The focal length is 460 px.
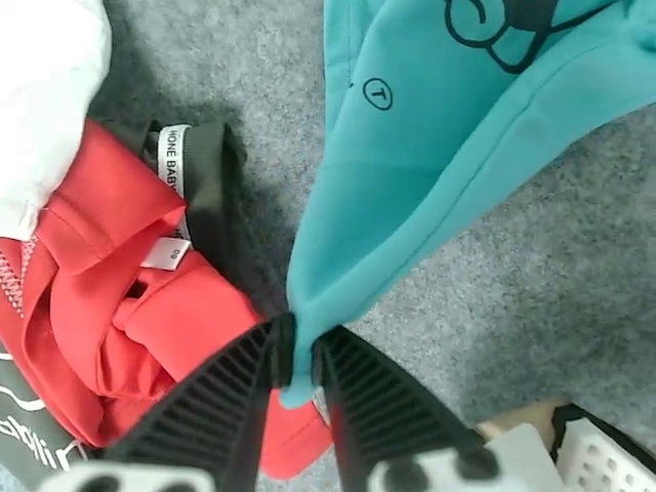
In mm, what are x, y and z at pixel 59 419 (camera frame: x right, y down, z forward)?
(-88, 60, 159)

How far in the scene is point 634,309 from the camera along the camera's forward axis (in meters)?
0.20

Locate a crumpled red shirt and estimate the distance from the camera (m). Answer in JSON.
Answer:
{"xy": [123, 297], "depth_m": 0.153}

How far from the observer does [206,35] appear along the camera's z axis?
0.623 ft

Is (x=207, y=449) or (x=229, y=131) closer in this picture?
(x=207, y=449)

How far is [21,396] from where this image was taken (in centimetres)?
15.9

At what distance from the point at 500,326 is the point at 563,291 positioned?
0.097ft

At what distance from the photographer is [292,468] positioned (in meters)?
0.18

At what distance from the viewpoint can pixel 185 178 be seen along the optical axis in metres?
0.17

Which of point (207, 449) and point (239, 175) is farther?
point (239, 175)

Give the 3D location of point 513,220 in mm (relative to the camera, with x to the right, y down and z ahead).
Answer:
(81, -9, 196)

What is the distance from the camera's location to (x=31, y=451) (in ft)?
0.55

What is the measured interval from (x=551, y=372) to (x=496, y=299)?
0.135ft

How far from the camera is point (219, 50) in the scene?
7.52 inches

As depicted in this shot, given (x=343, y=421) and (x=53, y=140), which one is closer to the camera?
(x=343, y=421)

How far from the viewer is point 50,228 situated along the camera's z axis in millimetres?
146

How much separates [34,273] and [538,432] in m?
0.21

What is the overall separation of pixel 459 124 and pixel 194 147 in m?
0.10

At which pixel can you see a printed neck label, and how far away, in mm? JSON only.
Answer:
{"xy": [174, 155], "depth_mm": 169}
